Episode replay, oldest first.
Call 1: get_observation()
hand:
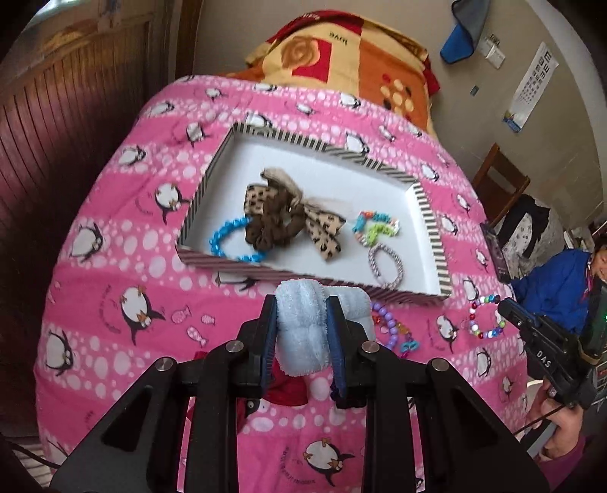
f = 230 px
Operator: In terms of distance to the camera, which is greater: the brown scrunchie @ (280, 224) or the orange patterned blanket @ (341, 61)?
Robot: The orange patterned blanket.
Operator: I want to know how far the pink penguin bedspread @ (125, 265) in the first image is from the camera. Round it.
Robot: 19 centimeters.
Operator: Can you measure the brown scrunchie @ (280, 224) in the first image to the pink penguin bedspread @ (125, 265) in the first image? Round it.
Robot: 18 centimeters.
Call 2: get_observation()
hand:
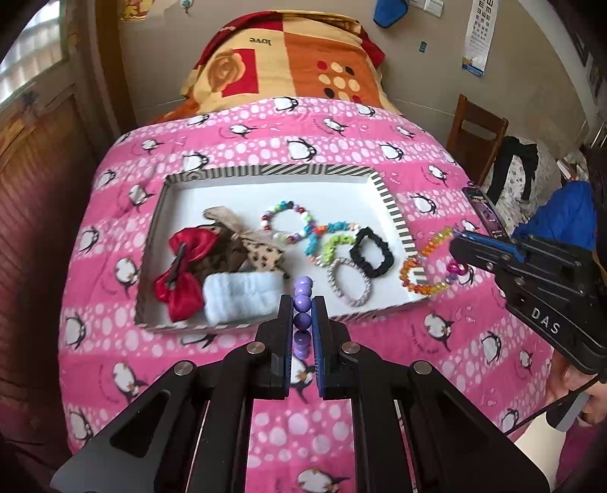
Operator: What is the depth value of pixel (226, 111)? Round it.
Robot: 42 centimeters.
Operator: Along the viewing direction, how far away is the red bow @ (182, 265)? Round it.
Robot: 23 centimeters.
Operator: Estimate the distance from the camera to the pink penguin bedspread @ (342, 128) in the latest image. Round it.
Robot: 44 centimeters.
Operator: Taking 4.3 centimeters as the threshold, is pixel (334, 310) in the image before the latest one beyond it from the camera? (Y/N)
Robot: Y.
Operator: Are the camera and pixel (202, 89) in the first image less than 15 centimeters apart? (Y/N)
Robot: N.
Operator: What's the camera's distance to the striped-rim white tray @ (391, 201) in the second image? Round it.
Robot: 31 centimeters.
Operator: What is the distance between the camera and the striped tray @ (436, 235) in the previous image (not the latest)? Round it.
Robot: 31 centimeters.
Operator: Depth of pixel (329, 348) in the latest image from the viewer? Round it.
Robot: 8 centimeters.
